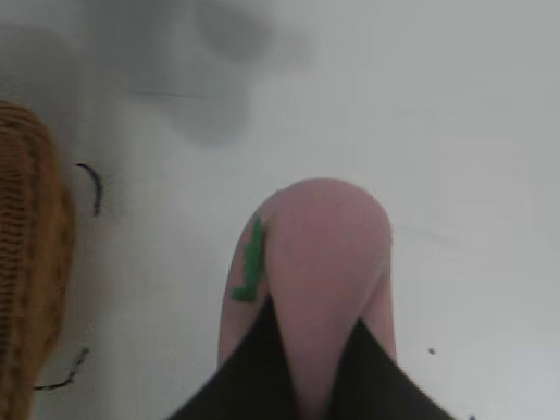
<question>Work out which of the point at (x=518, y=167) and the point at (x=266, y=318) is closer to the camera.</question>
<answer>The point at (x=266, y=318).</answer>
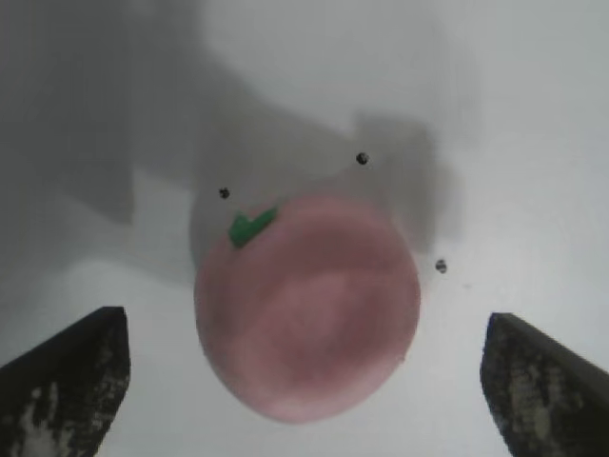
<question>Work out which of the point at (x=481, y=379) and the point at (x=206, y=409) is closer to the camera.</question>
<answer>The point at (x=481, y=379).</answer>
